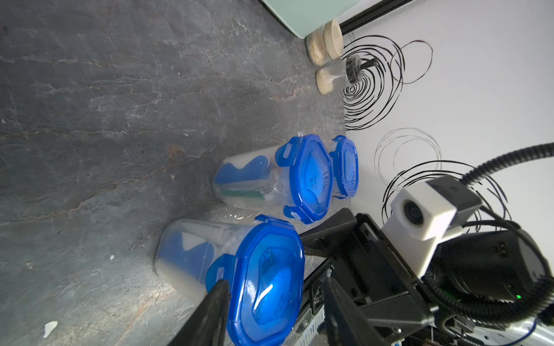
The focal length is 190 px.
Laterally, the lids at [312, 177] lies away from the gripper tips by thirty-seven millimetres to the right.
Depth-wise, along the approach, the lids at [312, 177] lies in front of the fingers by one hundred twelve millimetres.
